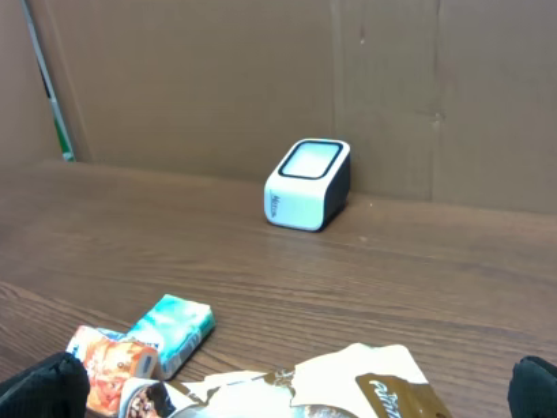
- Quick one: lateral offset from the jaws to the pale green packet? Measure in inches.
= 4.3 left
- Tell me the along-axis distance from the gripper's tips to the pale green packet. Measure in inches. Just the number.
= 9.1
